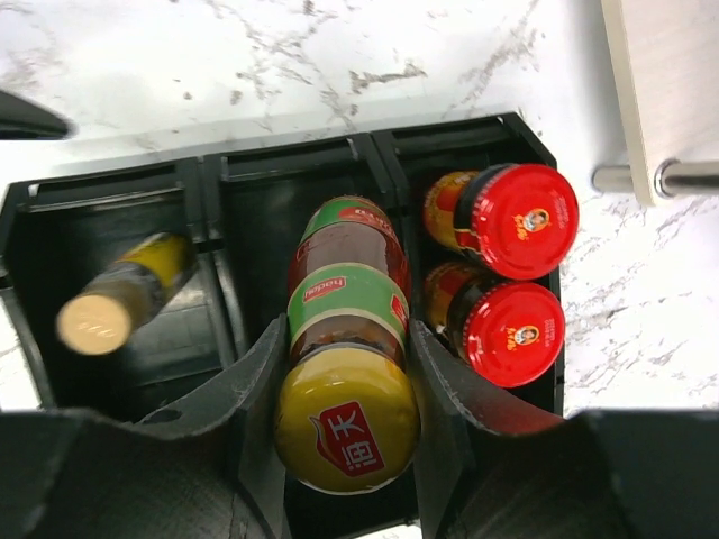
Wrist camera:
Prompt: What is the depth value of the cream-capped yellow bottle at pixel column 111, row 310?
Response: About 19.2 centimeters.

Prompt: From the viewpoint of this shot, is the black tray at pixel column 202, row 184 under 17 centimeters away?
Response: No.

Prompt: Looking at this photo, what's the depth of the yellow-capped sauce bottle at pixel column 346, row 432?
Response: About 10.5 centimeters.

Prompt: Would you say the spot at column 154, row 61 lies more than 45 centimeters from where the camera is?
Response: No.

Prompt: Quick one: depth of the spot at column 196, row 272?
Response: About 34.2 centimeters.

